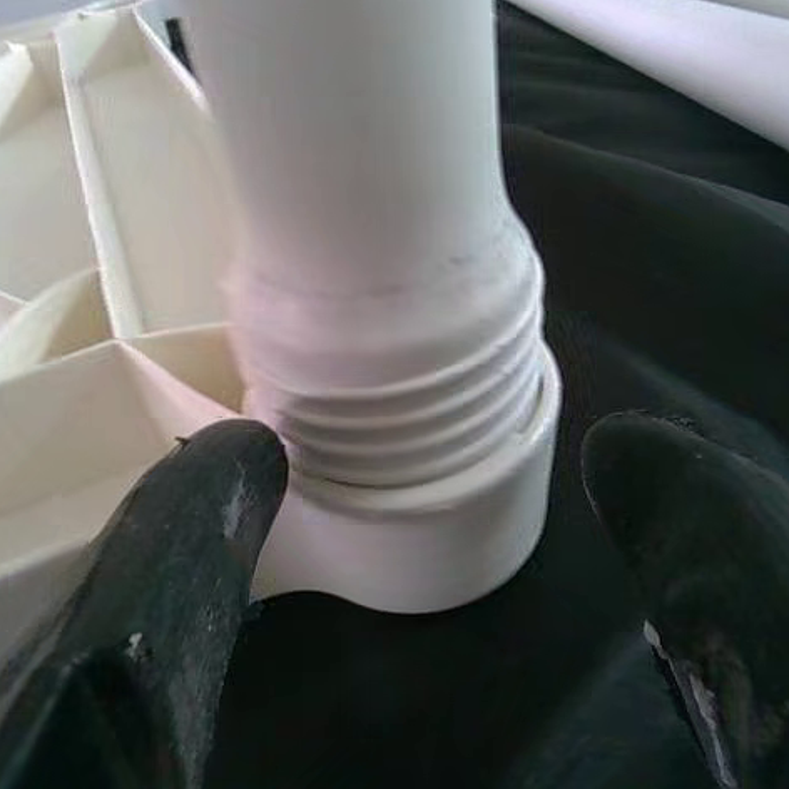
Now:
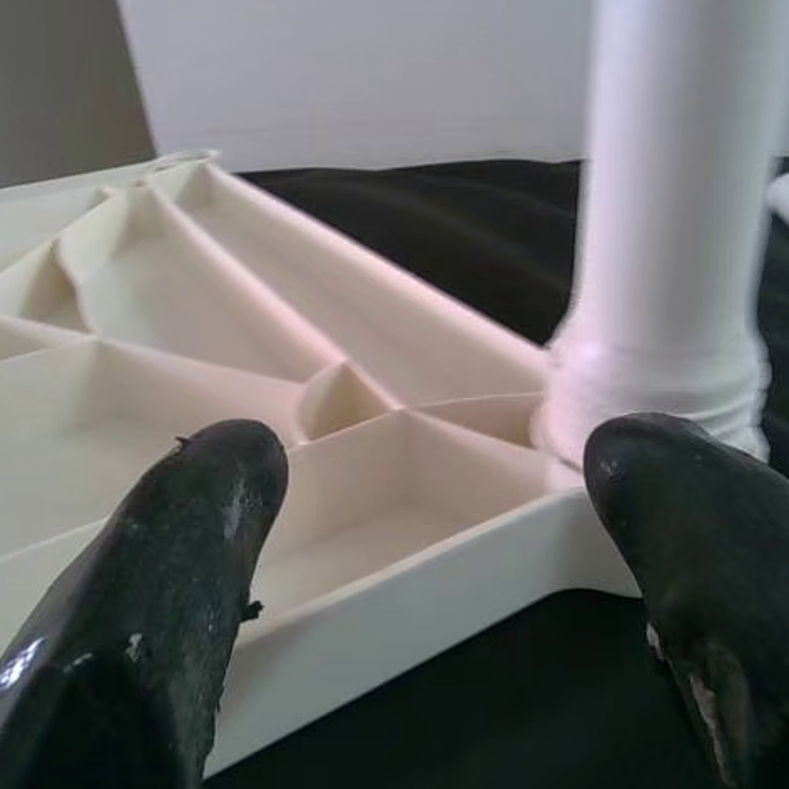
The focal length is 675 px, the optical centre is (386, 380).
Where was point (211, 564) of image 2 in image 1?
on the gripper
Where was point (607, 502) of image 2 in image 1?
on the gripper
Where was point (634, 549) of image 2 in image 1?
on the gripper
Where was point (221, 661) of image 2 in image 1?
on the gripper
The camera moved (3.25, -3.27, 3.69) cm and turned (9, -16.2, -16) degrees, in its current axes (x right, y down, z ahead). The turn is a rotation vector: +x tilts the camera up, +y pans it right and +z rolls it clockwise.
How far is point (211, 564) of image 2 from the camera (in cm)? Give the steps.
Match in image 1: it moves with the camera, so can't triangulate
Depth ≈ 7.0 cm
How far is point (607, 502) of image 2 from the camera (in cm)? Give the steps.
Match in image 1: it moves with the camera, so can't triangulate
Depth ≈ 9.1 cm
